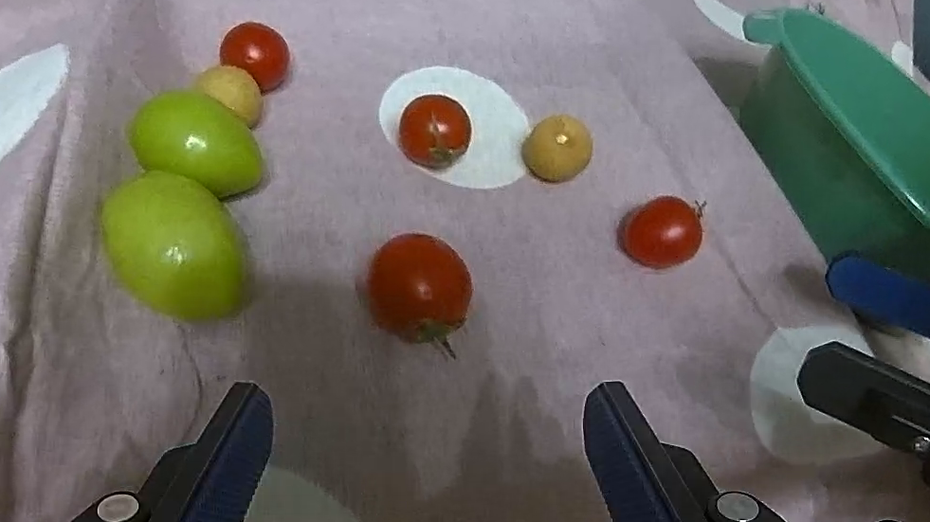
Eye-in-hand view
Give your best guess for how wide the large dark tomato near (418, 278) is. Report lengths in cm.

About 3 cm across.

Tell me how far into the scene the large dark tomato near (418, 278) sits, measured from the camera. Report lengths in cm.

The large dark tomato near (418, 278) sits about 16 cm away.

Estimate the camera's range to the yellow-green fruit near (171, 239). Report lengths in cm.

Roughly 14 cm from the viewpoint.

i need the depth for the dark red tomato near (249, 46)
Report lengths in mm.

That's 211 mm.

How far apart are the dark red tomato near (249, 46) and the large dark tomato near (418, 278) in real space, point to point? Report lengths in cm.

I'd say 12 cm.

